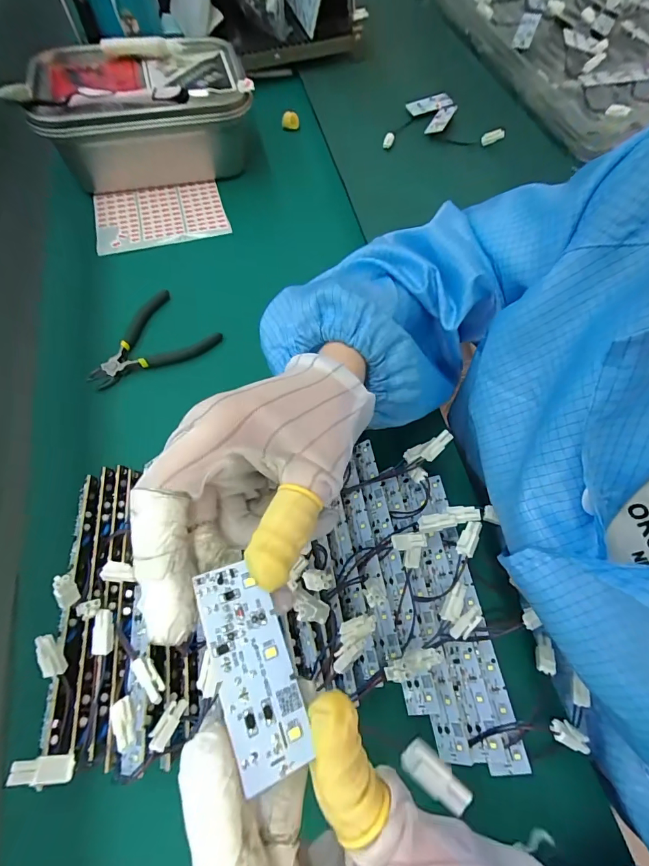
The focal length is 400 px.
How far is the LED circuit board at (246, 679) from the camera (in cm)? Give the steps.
Edge pixels: (222, 566), (281, 780)
Actual size ~ 7.2 cm
Size in pixels = sqrt((281 - 222)**2 + (780 - 566)**2) = 222 px
Depth = focal length * actual size / size in pixels = 400 * 7.2 / 222 = 13.0 cm
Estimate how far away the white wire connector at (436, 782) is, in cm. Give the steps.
Edge pixels: (406, 747), (465, 810)
Actual size ~ 3.3 cm
Size in pixels = sqrt((465 - 406)**2 + (810 - 747)**2) = 86 px
Depth = focal length * actual size / size in pixels = 400 * 3.3 / 86 = 15.3 cm
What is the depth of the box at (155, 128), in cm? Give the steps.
Edge pixels: (25, 115), (253, 102)
Actual size ~ 27.6 cm
Size in pixels = sqrt((253 - 25)**2 + (115 - 102)**2) = 228 px
Depth = focal length * actual size / size in pixels = 400 * 27.6 / 228 = 48.4 cm
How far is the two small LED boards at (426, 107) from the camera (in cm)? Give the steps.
Edge pixels: (416, 100), (442, 132)
Actual size ~ 5.6 cm
Size in pixels = sqrt((442 - 416)**2 + (132 - 100)**2) = 41 px
Depth = focal length * actual size / size in pixels = 400 * 5.6 / 41 = 54.6 cm
